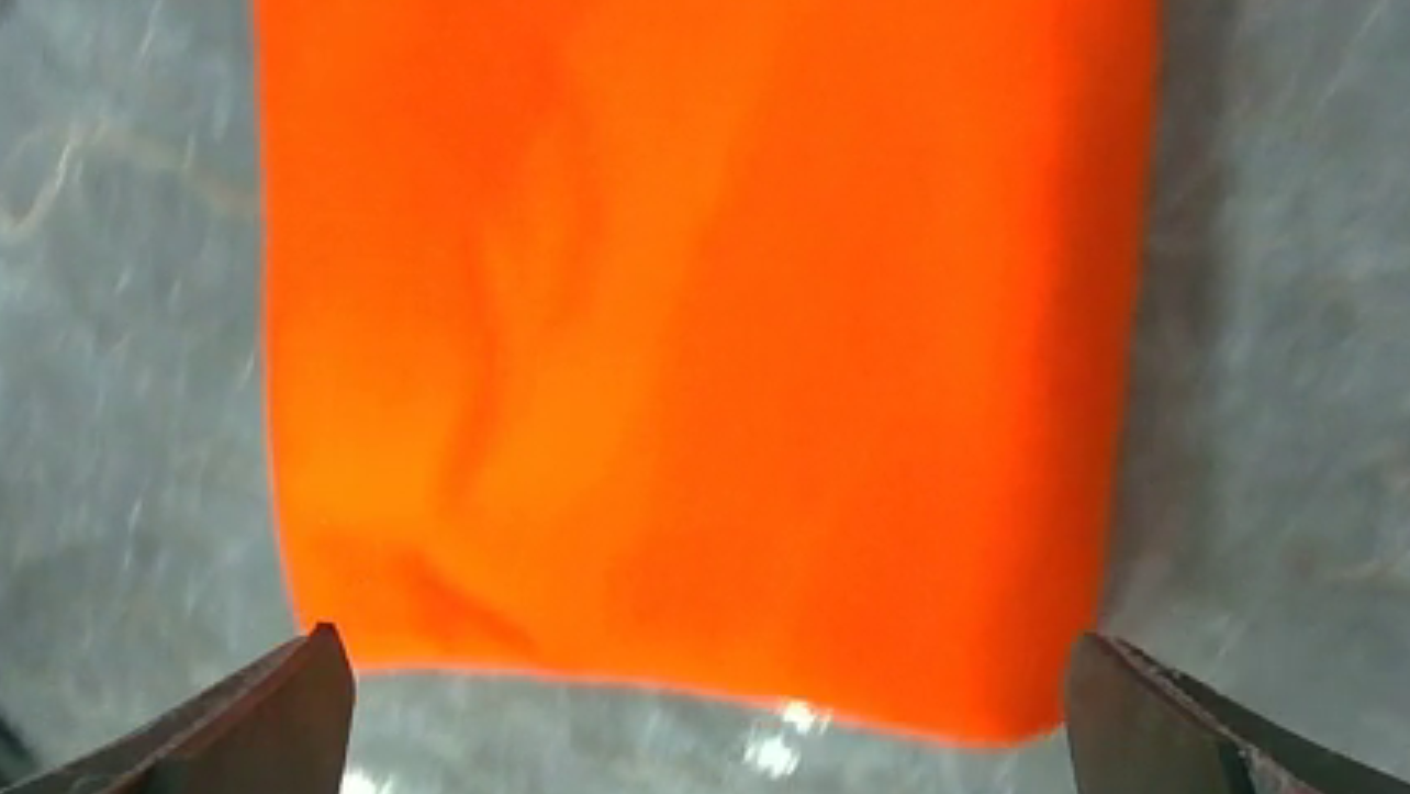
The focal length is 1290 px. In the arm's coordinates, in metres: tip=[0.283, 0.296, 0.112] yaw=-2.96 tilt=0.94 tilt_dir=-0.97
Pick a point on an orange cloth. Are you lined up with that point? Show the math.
Orange cloth: pixel (709, 24)
Where the gripper would land if it went straight down: (885, 609)
Gap right in the picture ≈ -0.030 m
Gap up in the picture ≈ 0.093 m
Picture right, in the arm's axes = (cos(yaw), sin(yaw)) = (cos(-2.96), sin(-2.96)) = (-0.984, -0.181)
Picture up, in the arm's axes = (-sin(yaw), cos(yaw)) = (0.181, -0.984)
Move = gap right × picture right + gap up × picture up = -0.030 × (-0.984, -0.181) + 0.093 × (0.181, -0.984) = (0.046, -0.086) m
Target = tip + move = (0.283, 0.296) + (0.046, -0.086) = (0.329, 0.210) m
Length of the move = √(0.046² + (-0.086)²) = 0.098 m
Lined up (within 0.02 m)? 0.098 ≥ 0.02, so no
